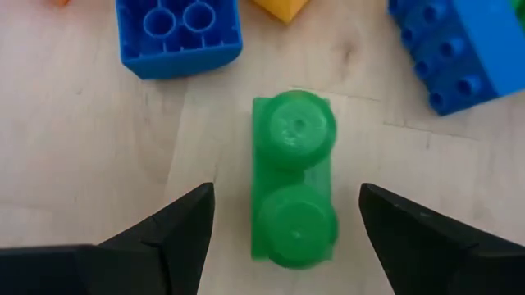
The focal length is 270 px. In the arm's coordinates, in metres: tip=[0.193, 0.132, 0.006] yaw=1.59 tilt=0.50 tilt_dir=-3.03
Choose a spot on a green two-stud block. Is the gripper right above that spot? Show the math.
Green two-stud block: pixel (293, 190)
Where the gripper would land: (289, 193)
Offset right in the picture ≈ 0.000 m
Offset up in the picture ≈ 0.001 m
Picture right, in the arm's axes = (cos(yaw), sin(yaw)) = (cos(1.59), sin(1.59)) = (-0.019, 1.000)
Picture up, in the arm's axes = (-sin(yaw), cos(yaw)) = (-1.000, -0.019)
Move = offset right * picture right + offset up * picture up = 0.000 * (-0.019, 1.000) + 0.001 * (-1.000, -0.019) = (-0.001, 0.000) m
New position = tip + move = (0.193, 0.132) + (-0.001, 0.000) = (0.192, 0.132) m
Length of the move = sqrt((-0.001)^2 + 0.000^2) = 0.001 m
Lined up (within 0.02 m)? 0.001 < 0.02, so yes
